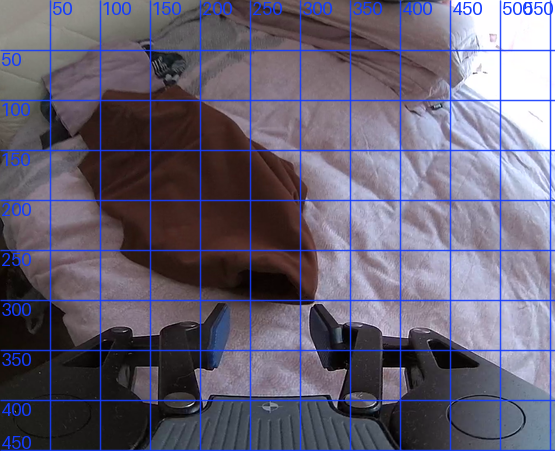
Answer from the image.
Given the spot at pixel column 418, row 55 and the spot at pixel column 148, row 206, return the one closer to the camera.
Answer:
spot at pixel column 148, row 206
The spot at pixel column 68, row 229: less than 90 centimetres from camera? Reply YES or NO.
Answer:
YES
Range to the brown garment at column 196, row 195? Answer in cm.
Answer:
39.4
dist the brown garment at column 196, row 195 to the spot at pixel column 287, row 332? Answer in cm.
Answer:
20.7
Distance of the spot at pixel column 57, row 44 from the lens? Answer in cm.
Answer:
57.4
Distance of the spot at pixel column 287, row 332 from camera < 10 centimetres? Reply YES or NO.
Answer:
NO
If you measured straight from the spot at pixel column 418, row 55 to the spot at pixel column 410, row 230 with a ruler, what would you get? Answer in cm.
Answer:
37.9
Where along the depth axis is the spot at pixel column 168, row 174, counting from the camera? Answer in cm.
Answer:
41.7
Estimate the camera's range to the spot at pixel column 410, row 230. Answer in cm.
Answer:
39.6
